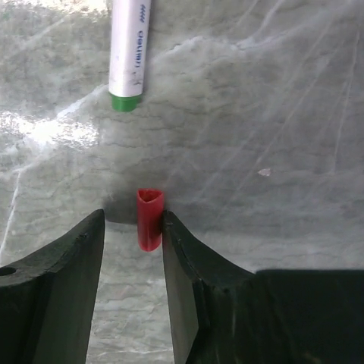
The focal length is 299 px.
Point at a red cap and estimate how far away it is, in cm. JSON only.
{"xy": [149, 218], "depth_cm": 14.5}
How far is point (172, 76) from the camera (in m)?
0.117
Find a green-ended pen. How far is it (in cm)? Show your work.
Pixel: (129, 53)
Edges: (110, 54), (145, 56)
Apparent size = sqrt((145 - 110)**2 + (56 - 54)**2) = 35 px
Physical size ~ 1.3 cm
Distance = focal length * physical size / apparent size = 299 * 1.3 / 35 = 11.1 cm
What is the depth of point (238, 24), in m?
0.106
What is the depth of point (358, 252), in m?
0.148
